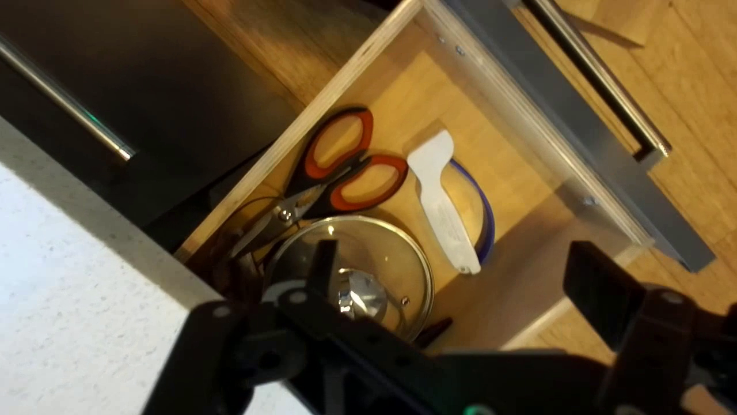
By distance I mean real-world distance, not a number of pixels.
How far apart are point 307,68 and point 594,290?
107.7 centimetres

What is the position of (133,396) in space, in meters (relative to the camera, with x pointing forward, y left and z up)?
(0.303, 0.170, -0.135)

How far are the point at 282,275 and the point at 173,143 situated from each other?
7.82 inches

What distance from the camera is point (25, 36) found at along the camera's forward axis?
386 millimetres

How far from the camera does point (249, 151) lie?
0.63 meters

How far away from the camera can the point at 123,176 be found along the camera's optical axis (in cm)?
36.1

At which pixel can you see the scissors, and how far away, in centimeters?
(323, 201), 42.3 centimeters

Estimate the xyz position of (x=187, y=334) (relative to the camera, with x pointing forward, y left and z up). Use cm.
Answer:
(9.9, 4.3, -2.9)

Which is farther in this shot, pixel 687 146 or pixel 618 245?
pixel 687 146

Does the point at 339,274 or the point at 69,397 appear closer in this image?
the point at 69,397

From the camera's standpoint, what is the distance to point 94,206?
282 mm

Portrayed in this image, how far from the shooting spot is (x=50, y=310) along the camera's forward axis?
0.927 ft

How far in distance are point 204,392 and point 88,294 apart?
0.25 metres

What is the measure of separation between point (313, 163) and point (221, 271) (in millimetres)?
146

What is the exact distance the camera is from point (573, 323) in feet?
4.35

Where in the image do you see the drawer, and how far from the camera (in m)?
(581, 127), 0.281 m

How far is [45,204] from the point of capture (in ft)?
0.85

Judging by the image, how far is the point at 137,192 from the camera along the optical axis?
0.36 meters

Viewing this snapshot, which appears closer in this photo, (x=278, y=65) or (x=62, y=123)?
(x=62, y=123)
